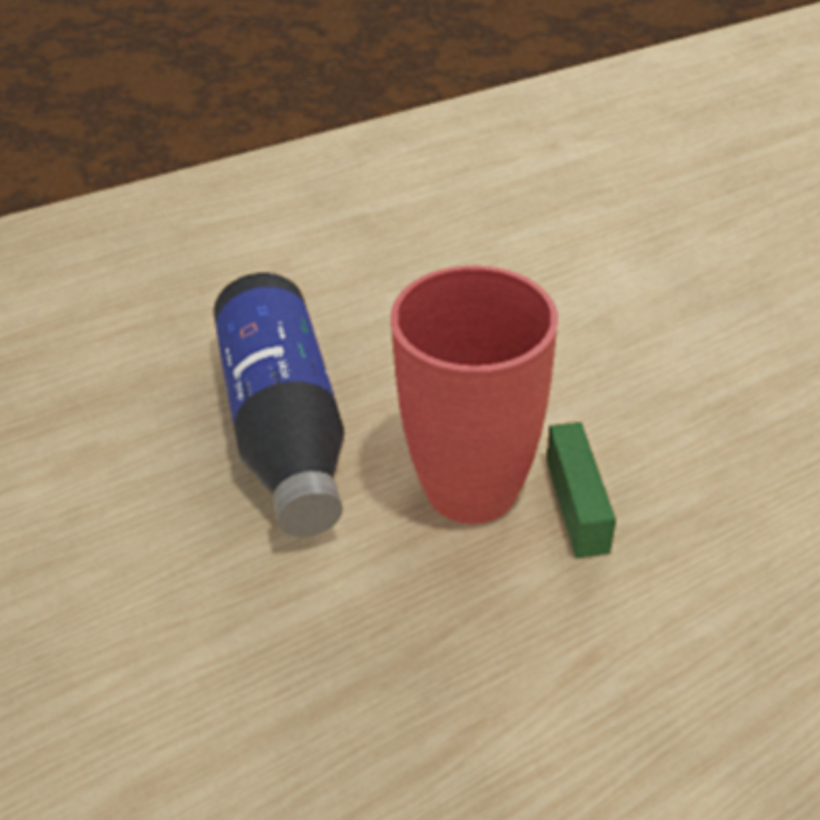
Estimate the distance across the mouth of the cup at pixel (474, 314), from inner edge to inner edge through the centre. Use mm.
66mm
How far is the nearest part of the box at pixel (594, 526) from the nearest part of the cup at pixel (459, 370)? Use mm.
11mm
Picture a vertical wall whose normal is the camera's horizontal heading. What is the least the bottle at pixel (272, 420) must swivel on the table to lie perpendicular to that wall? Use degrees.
13°
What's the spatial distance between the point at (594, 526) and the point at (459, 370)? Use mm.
108mm
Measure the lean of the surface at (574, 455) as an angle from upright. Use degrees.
89°
